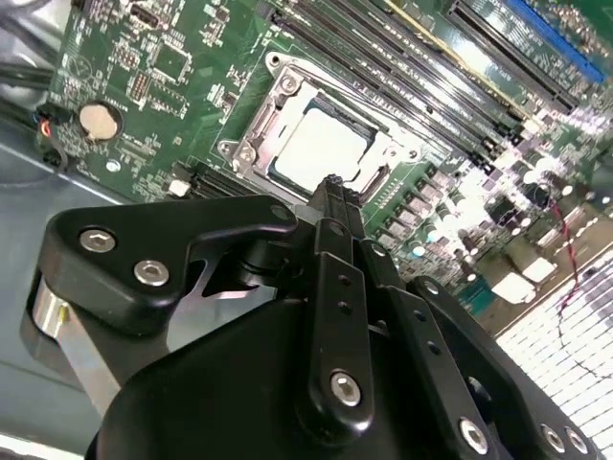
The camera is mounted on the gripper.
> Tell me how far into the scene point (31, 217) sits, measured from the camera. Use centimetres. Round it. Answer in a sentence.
Along the camera's viewing axis, point (31, 217) is 19 centimetres out.
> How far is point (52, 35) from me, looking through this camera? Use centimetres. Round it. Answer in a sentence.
Point (52, 35) has a depth from the camera of 20 centimetres.
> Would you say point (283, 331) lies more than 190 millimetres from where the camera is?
No.
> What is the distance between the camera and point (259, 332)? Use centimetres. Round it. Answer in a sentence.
Along the camera's viewing axis, point (259, 332) is 8 centimetres out.
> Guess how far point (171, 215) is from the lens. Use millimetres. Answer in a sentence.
Seen from the camera, point (171, 215) lies at a depth of 89 millimetres.
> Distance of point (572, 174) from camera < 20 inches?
Yes.
